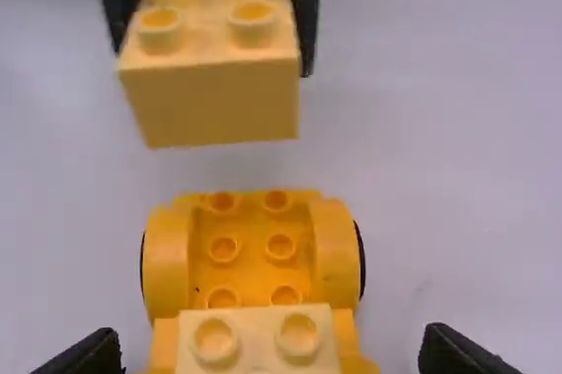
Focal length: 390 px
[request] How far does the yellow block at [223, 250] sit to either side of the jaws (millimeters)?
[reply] left 14 mm
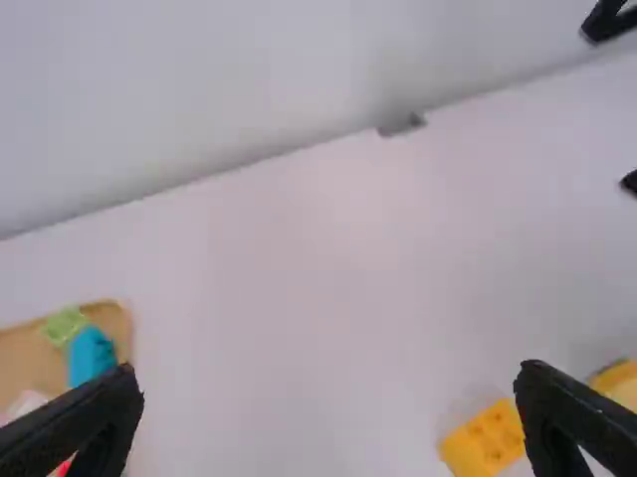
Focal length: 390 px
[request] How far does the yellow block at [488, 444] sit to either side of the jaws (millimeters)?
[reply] right 101 mm
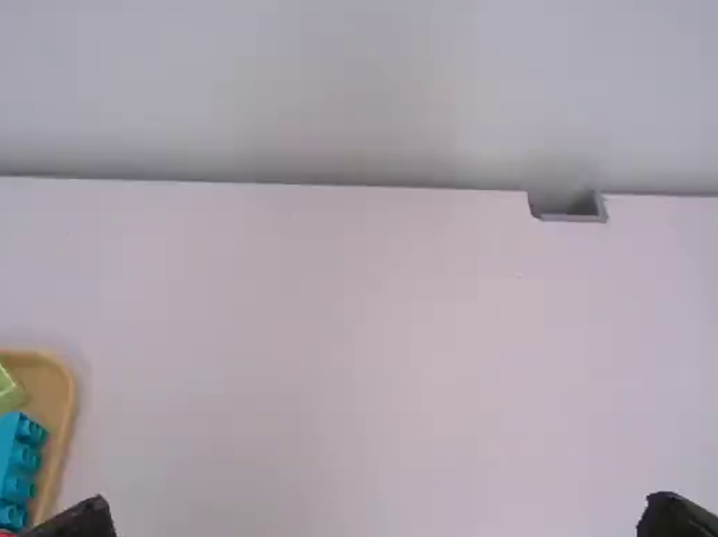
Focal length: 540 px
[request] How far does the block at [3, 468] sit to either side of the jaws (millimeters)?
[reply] left 203 mm
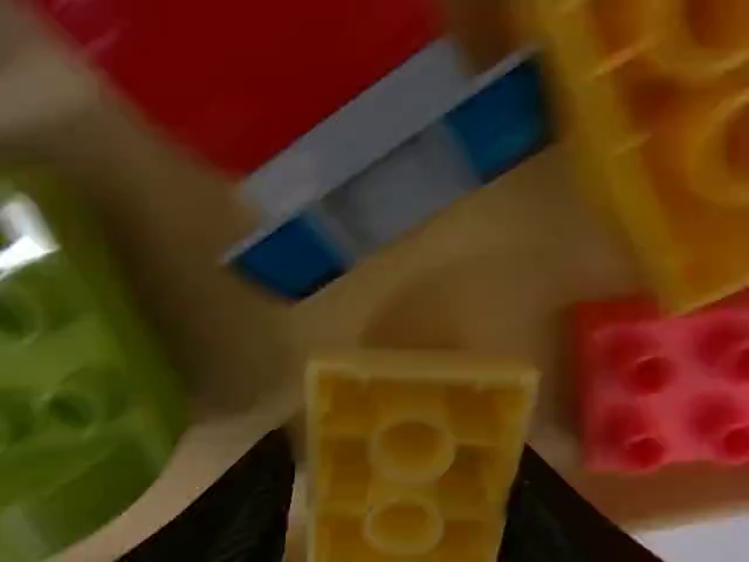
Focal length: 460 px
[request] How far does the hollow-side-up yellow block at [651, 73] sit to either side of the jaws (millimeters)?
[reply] right 29 mm
